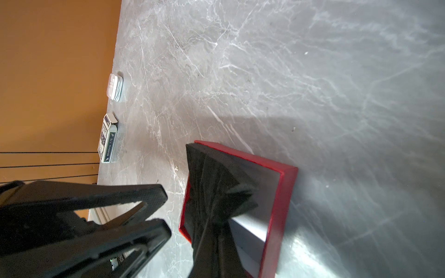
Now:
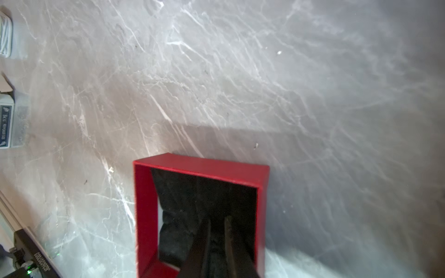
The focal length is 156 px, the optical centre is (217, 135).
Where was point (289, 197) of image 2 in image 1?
[330, 171]
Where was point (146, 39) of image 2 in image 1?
[205, 69]
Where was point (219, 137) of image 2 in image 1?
[261, 128]
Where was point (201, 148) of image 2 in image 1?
[246, 139]
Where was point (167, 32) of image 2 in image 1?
[219, 60]
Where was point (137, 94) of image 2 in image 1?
[198, 107]
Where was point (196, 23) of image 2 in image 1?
[240, 49]
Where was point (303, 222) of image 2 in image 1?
[348, 194]
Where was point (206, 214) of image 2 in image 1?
moved
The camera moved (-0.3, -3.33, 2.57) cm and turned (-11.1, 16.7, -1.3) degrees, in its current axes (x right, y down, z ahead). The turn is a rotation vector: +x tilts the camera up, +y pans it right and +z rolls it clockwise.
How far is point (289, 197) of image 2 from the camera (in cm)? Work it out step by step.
Same point in image 1: (330, 171)
Lens distortion: small, but non-square pixels can throw off triangulation
Depth ≈ 9.3 cm
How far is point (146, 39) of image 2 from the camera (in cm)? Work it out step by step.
Same point in image 1: (205, 69)
Lens distortion: small, but non-square pixels can throw off triangulation
Depth ≈ 13.2 cm
